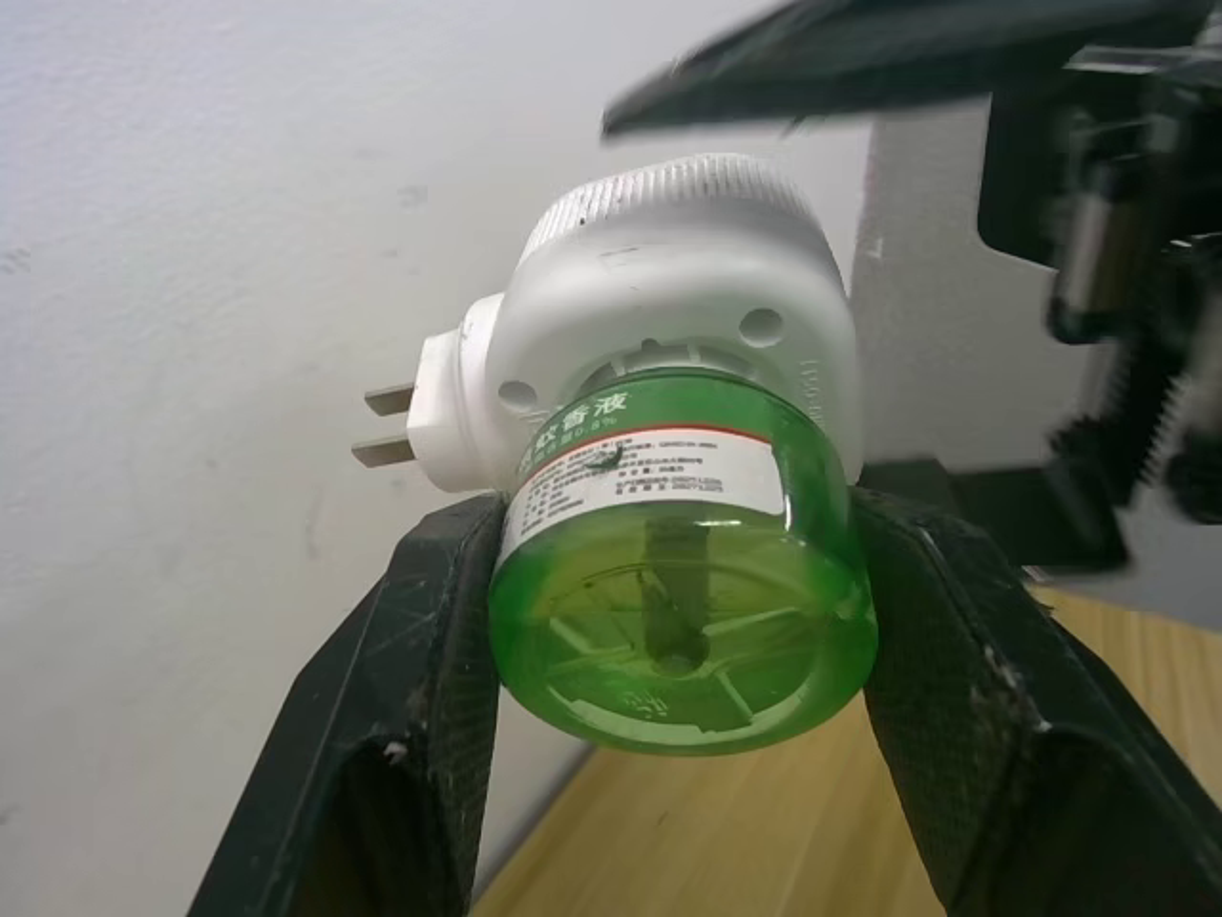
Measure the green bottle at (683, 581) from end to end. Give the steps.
True size ≈ 4.5 cm
Opposite edges: (683, 369), (683, 753)
Size in the image = 753 - 369 = 384 px
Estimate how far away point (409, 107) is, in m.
0.275
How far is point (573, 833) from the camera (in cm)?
31.8
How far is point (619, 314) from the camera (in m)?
0.093
